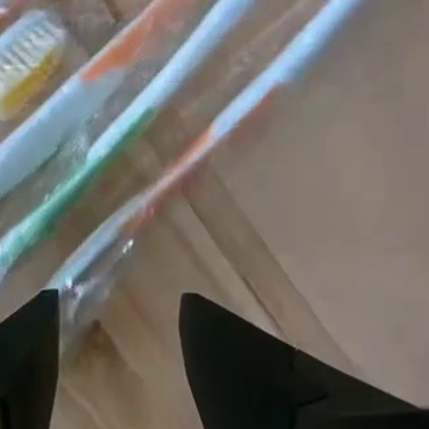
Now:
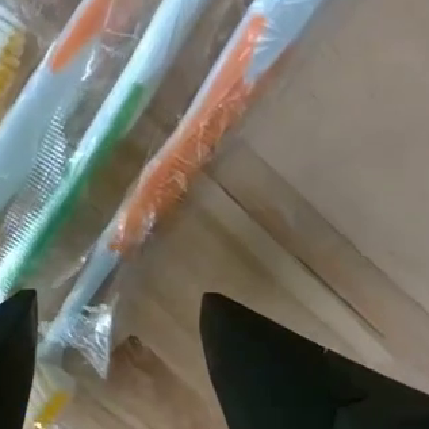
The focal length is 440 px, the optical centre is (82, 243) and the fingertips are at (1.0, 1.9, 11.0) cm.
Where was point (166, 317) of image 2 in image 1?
[128, 307]
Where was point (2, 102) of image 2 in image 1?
[33, 98]
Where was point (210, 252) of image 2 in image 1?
[176, 259]
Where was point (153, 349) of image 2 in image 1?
[112, 334]
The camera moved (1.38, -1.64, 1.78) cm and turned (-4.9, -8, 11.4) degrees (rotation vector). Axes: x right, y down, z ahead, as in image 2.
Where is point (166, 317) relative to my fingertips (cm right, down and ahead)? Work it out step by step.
In image 1: (128, 307)
Lens distortion: small
With the camera's turn undone = (128, 307) rotated by (4.9, 8, -11.4) degrees = (199, 254)
Shift in y = 254 - 317 = -63 px
Pixels from centre = 254 - 243 = 11 px
Depth = (focal length * move down - pixels from centre * move ahead) / shift = (440 * (-1.64) - 11 * 1.78) / (-63) = (-721.6 - 19.58) / (-63) = -741.18 / (-63) = 11.8 cm
Right of the camera = (x - centre x) * depth / focal length = (166 - 82) * 11.8 / 440 = 2.3 cm
Down from the camera = (y - centre y) * depth / focal length = (317 - 243) * 11.8 / 440 = 2.0 cm
From the fingertips = (right, down, depth) - fingertips = (2.3, 2.0, 11.8) - (1.0, 1.9, 11.0) = (1.3, 0.1, 0.8) cm
Between the fingers? maybe
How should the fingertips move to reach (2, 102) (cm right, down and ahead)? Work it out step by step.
In image 1: (33, 98)
Lens distortion: small
With the camera's turn undone = (33, 98) rotated by (4.9, 8, -11.4) degrees = (62, 64)
Shift in x = 62 - 2 = 60 px
Pixels from centre = 62 - 82 = -20 px
Depth = (focal length * move right - pixels from centre * move ahead) / shift = (440 * 1.38 - (-20) * 1.78) / 60 = (607.2 - (-35.6)) / 60 = 642.8 / 60 = 10.7 cm
Right of the camera = (x - centre x) * depth / focal length = (2 - 82) * 10.7 / 440 = -1.9 cm
Down from the camera = (y - centre y) * depth / focal length = (102 - 243) * 10.7 / 440 = -3.4 cm
From the fingertips = (right, down, depth) - fingertips = (-1.9, -3.4, 10.7) - (1.0, 1.9, 11.0) = (-2.9, -5.3, -0.3) cm
Between the fingers? no
